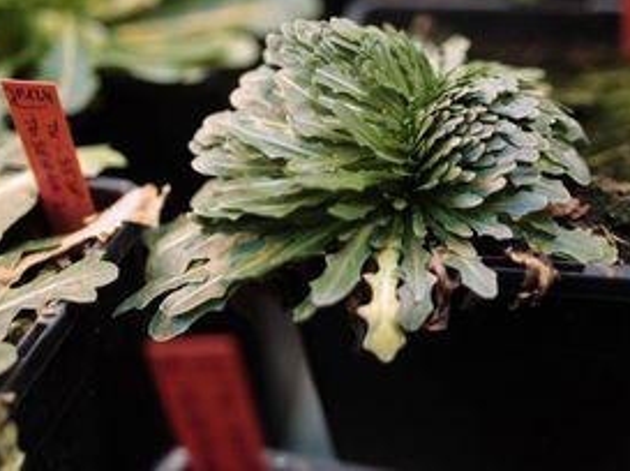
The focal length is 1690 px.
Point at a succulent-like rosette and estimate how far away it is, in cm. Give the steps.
Position in the image: (370, 181)
Endpoints: (153, 245), (582, 135)
Apparent size = √((582 - 153)² + (245 - 135)²) = 443 px
Real size ≈ 10.9 cm
Depth = focal length × real size / apparent size = 1690 × 10.9 / 443 = 41.6 cm
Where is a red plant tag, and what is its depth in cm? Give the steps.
Position in the image: (49, 151)
Endpoints: (24, 81), (77, 227)
Apparent size = √((77 - 24)² + (227 - 81)²) = 155 px
Real size ≈ 4.0 cm
Depth = focal length × real size / apparent size = 1690 × 4.0 / 155 = 43.6 cm
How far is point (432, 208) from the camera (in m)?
0.416
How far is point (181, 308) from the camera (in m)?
0.408
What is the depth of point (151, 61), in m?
0.552
